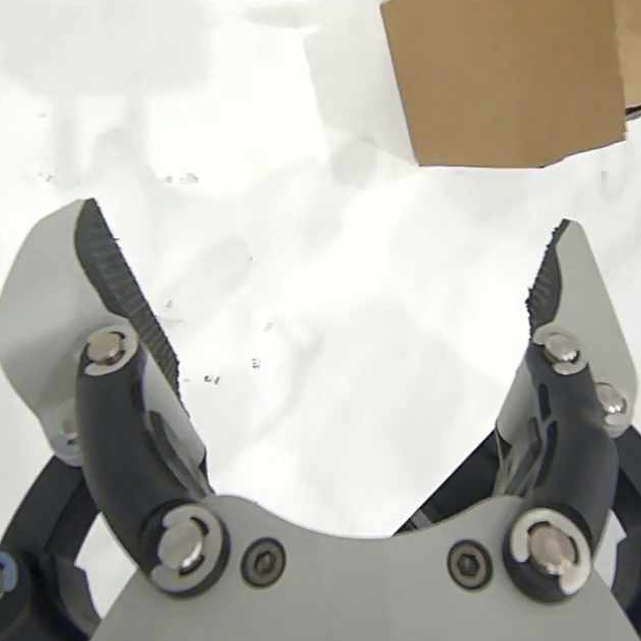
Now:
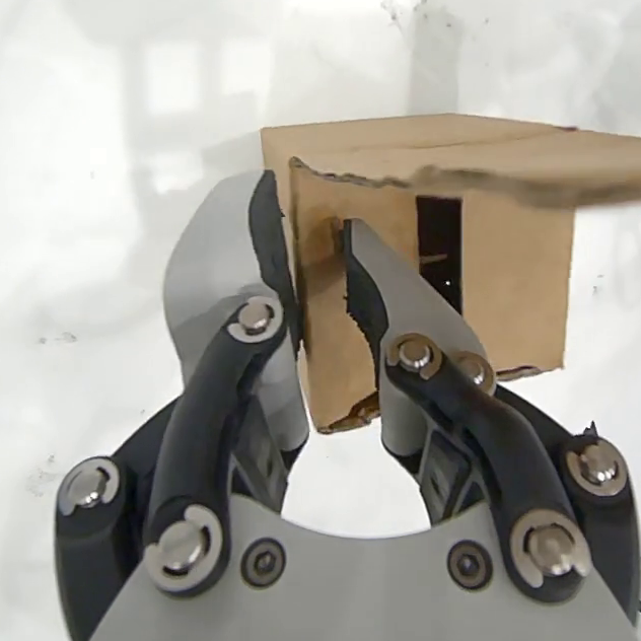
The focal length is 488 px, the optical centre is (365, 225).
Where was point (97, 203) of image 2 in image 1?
[210, 51]
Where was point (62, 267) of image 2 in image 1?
[178, 107]
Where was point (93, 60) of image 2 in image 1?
out of view
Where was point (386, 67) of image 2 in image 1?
out of view
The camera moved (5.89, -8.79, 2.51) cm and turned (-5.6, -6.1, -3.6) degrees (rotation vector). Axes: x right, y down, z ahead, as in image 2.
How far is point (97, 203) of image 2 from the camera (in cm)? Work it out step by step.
Same point in image 1: (210, 51)
Lens distortion: small
With the camera's turn undone = (210, 51) rotated by (5.6, 6.1, 3.6) degrees = (273, -7)
Parallax in y = -7 - 203 = -210 px
Pixels from centre = -7 - 225 = -232 px
Depth = (focal length * move down - pixels from centre * move ahead) / parallax = (488 * (-8.79) - (-232) * 2.51) / (-210) = (-4289.52 - (-582.32)) / (-210) = -3707.2 / (-210) = 17.7 cm
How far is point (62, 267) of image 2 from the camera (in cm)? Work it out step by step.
Same point in image 1: (178, 107)
Lens distortion: too large to triangulate
Depth: about 17.5 cm
